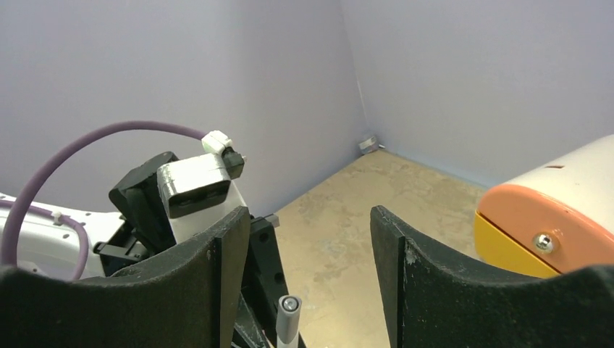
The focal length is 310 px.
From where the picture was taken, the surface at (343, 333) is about 52.8 cm away.
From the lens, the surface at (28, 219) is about 32.0 cm away.
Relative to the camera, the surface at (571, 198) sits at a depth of 29.8 cm.
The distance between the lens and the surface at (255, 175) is 85.2 cm.
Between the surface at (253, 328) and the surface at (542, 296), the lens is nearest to the surface at (542, 296).
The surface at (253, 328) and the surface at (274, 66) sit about 69.2 cm from each other.
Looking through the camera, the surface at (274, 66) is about 78.4 cm away.
